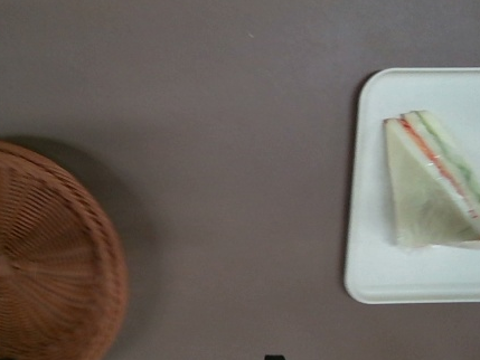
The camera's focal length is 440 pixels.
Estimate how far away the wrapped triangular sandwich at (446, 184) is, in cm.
46.5
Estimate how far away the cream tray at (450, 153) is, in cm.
50.8
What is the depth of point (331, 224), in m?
0.491
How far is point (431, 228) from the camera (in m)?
0.472
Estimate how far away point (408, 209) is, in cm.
47.8
